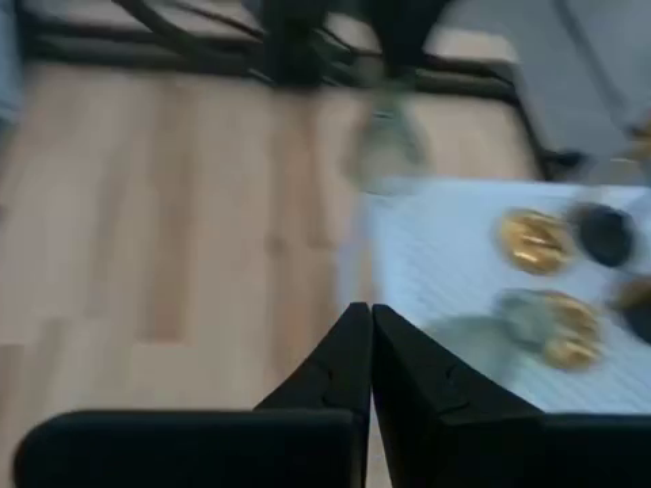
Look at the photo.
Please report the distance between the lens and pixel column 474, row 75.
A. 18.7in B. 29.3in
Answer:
B
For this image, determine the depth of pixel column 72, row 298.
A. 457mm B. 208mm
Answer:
A
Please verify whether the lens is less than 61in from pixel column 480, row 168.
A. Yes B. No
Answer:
A
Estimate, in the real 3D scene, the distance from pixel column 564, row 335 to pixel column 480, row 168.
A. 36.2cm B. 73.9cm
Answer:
A
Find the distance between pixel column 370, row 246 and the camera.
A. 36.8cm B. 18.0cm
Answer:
A
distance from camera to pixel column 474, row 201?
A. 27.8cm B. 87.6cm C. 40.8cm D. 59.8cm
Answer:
C
